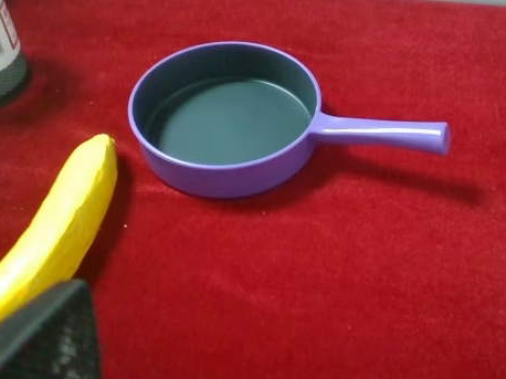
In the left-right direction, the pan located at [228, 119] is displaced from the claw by 7.5 centimetres to the left.
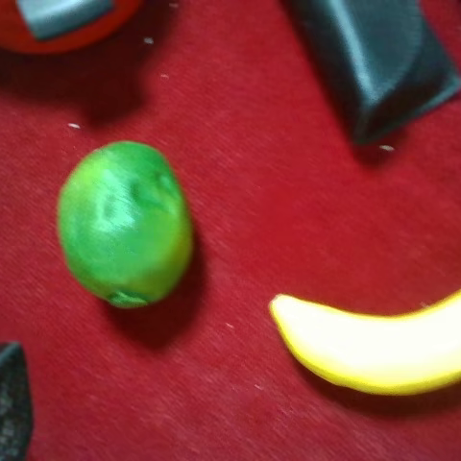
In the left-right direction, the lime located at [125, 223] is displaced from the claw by 4.6 centimetres to the left.
